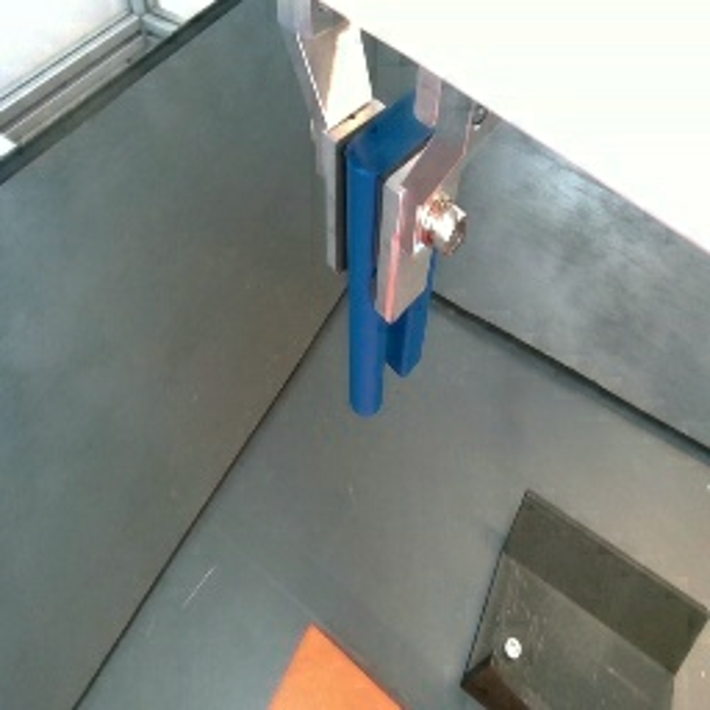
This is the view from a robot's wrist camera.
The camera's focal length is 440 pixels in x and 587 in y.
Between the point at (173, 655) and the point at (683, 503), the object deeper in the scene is the point at (683, 503).
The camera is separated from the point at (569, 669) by 29 cm.
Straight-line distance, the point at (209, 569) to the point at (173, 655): 5 cm.
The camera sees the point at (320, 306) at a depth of 41 cm.
